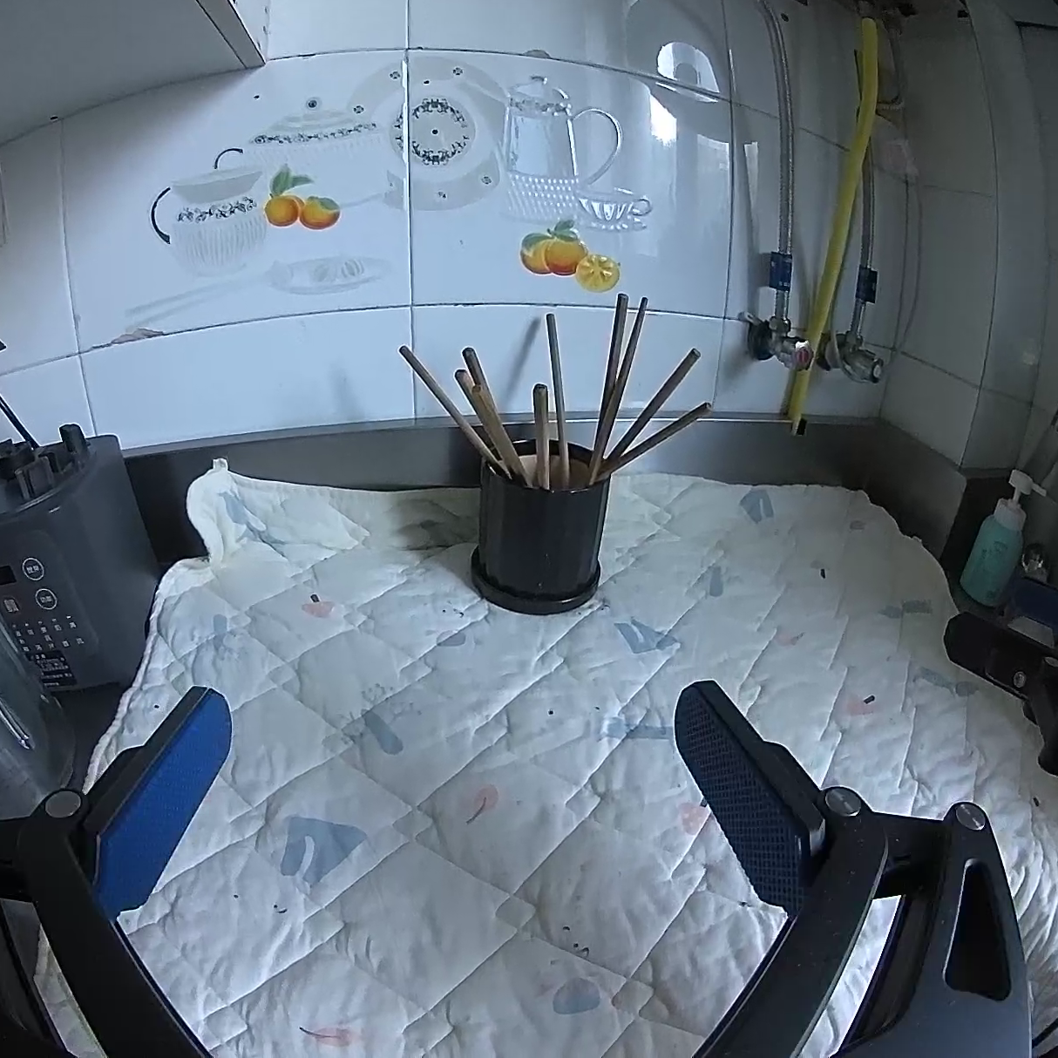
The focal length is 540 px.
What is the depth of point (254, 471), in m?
0.476
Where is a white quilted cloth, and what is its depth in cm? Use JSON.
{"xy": [451, 839], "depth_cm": 25.9}
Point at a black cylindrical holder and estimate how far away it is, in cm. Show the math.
Position in the image: (534, 559)
Opposite edges: (478, 535), (598, 549)
Size in pixels = sqrt((598 - 478)^2 + (549 - 535)^2) = 121 px
Physical size ≈ 9.8 cm
Depth = focal length * physical size / size in pixels = 540 * 9.8 / 121 = 43.7 cm
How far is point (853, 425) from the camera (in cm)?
55.4
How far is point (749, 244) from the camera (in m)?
0.451
